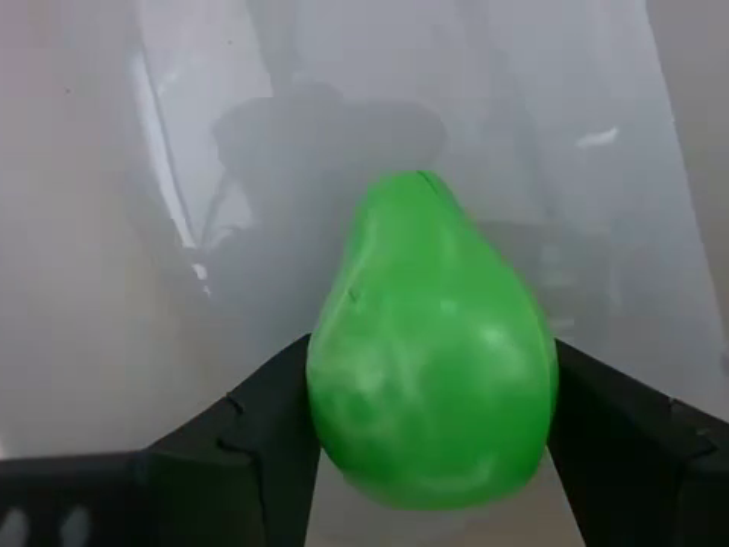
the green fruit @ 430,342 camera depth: 72 millimeters.
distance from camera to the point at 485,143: 109 millimeters.
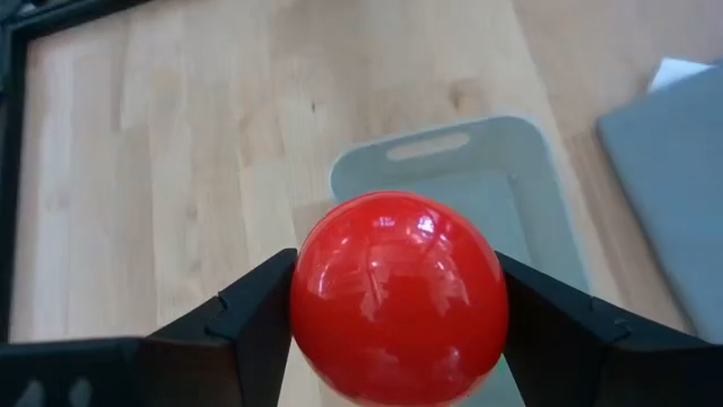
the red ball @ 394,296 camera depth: 73 millimeters.
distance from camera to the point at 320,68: 351 millimeters.
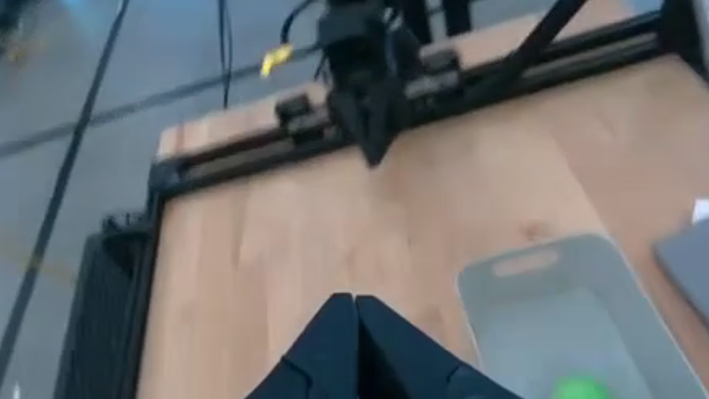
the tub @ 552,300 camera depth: 527 millimeters.
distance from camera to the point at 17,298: 1935 millimeters.
